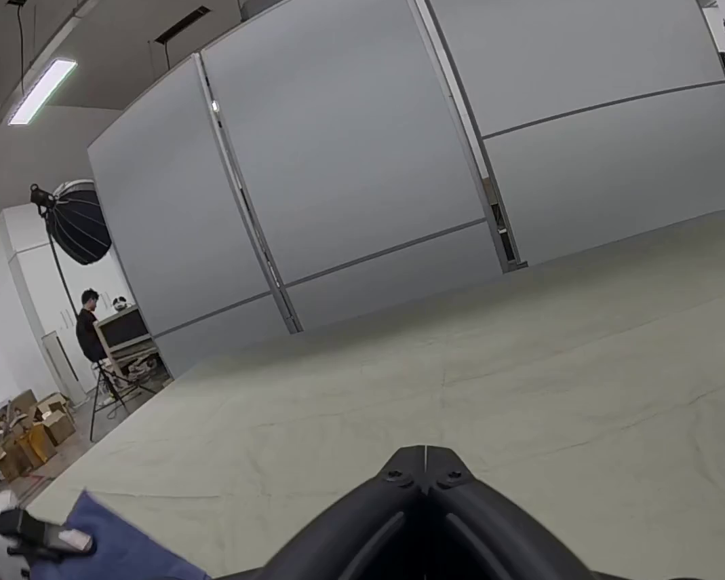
* **the person at [87, 327] observed depth:** 4.0 metres
* **depth to pixel [445, 192]:** 1.5 metres
* **distance camera to pixel [220, 34]:** 6.7 metres
* **depth to pixel [347, 136]:** 1.5 metres
* **lens-to-pixel [506, 457] distance:** 0.4 metres
* **more distant: pixel [169, 503] or pixel [238, 309]:** pixel [238, 309]
